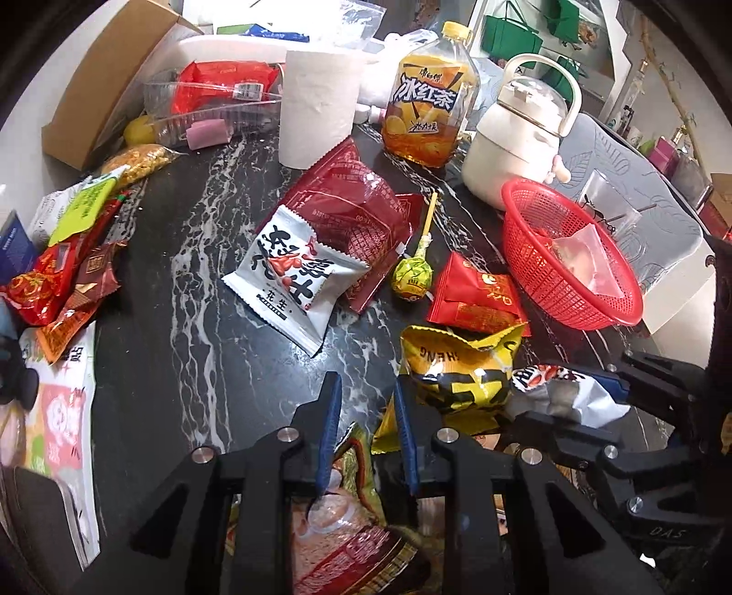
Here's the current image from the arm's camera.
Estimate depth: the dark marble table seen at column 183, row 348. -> 13.5 cm.
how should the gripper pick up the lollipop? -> gently, by its stick
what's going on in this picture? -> a black two-jaw gripper is reaching over a dark marbled table cluttered with snack packets, a bottle of tea, a paper roll, a cream kettle and a red basket.
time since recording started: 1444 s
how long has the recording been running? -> it's been running for 1444 seconds.
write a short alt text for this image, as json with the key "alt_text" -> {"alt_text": "robot gripper over a dark marbled table scattered with snack packets and household items"}
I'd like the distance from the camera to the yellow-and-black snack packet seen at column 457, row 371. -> 11.1 cm.
